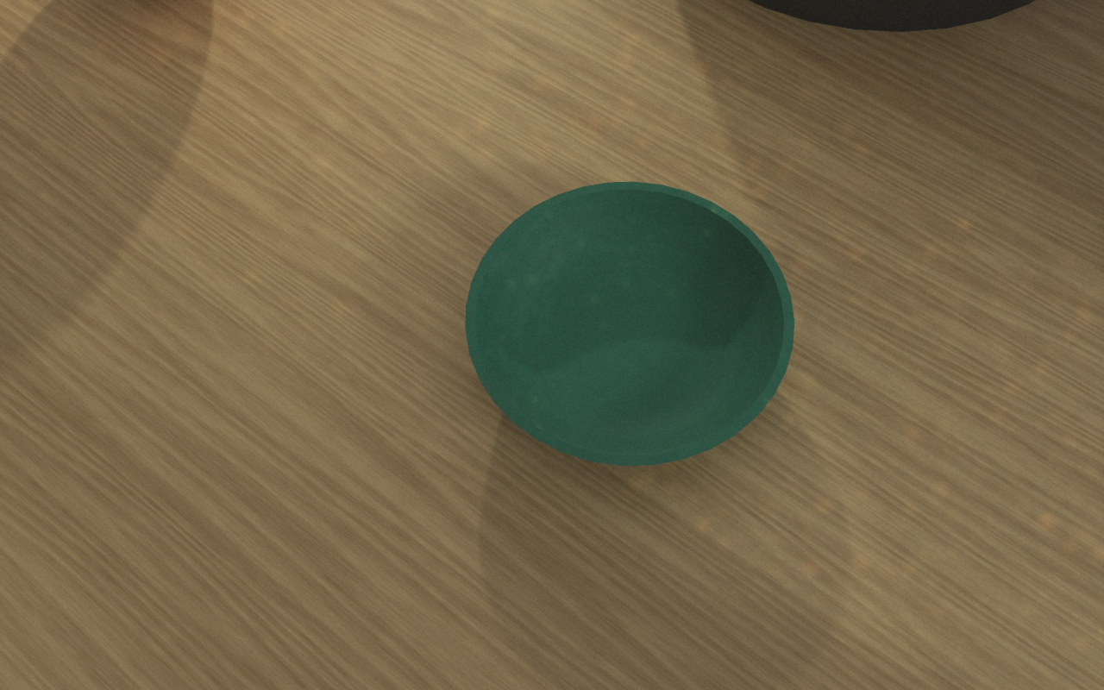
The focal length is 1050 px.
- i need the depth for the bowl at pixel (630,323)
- I'd say 32.4 cm.
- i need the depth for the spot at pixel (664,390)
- I'd say 31.3 cm.
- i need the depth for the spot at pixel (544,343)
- I'd say 32.2 cm.
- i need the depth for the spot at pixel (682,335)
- I'd say 32.2 cm.
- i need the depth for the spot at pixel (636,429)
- I'd say 30.6 cm.
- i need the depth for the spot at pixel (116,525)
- I'd say 30.2 cm.
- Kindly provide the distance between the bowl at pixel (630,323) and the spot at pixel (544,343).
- roughly 2.7 cm
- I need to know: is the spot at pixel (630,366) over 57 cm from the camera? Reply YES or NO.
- NO.
